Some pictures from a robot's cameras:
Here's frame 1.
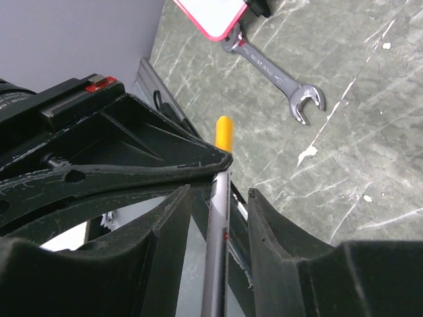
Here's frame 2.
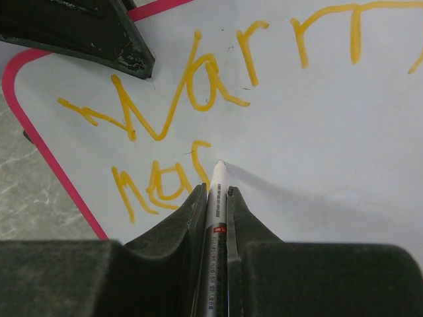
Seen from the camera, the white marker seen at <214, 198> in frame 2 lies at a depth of fourteen centimetres.
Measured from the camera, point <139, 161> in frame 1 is sixteen centimetres away.
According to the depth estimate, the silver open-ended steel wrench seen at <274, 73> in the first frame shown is thirty-six centimetres from the camera.
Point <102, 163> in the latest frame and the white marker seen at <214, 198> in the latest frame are nine centimetres apart.
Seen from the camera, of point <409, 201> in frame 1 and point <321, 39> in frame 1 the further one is point <321, 39> in frame 1.
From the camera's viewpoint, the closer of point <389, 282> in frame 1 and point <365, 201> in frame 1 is point <389, 282> in frame 1.
